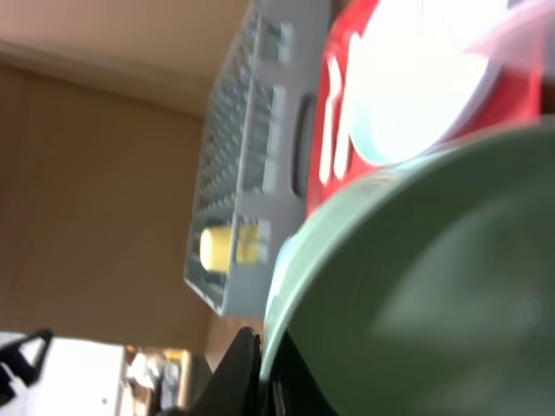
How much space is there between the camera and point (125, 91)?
40.26 inches

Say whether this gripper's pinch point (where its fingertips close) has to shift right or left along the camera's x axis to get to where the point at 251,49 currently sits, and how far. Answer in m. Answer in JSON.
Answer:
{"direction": "left", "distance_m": 0.045}

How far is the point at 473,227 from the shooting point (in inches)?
4.97

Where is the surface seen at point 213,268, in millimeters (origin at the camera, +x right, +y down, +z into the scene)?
(-89, 84, 516)

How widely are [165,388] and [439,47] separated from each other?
209.6cm

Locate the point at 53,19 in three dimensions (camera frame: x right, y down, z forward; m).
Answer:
(-0.480, -0.406, 0.778)

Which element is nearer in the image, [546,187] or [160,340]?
[546,187]

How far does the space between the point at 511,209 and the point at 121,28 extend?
89.7 centimetres

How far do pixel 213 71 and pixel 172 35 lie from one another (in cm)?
14.9

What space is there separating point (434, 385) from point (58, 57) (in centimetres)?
106.4

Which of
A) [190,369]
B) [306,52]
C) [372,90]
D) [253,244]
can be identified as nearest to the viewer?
[372,90]

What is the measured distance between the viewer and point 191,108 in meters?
1.066

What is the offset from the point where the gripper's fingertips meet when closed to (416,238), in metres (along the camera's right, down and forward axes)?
(0.050, -0.024, 0.031)

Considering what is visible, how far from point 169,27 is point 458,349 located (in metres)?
0.859

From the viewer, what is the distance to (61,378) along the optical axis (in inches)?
83.32

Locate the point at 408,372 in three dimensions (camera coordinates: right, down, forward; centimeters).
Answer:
(4.7, 5.9, 13.6)

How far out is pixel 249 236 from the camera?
1.609 feet

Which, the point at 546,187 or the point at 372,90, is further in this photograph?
the point at 372,90

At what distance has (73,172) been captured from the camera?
98.4cm

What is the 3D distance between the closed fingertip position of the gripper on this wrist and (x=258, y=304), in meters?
0.399

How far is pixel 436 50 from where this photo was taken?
0.308 metres

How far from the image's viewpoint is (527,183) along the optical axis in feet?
0.380

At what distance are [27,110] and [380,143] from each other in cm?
98.9

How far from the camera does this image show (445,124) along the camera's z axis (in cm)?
26.8

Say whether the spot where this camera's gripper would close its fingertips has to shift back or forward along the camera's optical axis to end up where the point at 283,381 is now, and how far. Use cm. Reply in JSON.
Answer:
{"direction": "back", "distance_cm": 3.0}

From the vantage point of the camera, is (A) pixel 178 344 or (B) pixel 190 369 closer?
(A) pixel 178 344

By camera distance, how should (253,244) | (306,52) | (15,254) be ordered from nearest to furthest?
(253,244) → (306,52) → (15,254)
